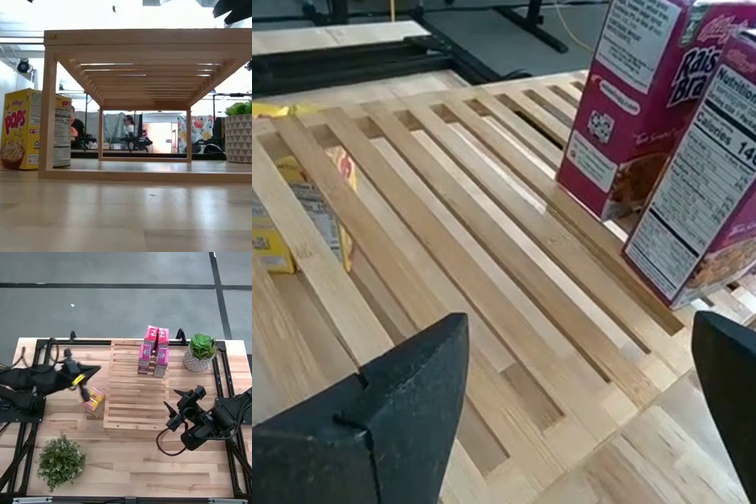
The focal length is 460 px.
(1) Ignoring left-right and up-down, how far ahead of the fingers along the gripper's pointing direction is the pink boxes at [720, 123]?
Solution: about 89 millimetres
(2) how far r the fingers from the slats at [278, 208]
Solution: about 182 millimetres
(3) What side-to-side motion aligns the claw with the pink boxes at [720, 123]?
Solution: right 59 millimetres
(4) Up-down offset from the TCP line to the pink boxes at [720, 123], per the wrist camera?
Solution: up 40 millimetres
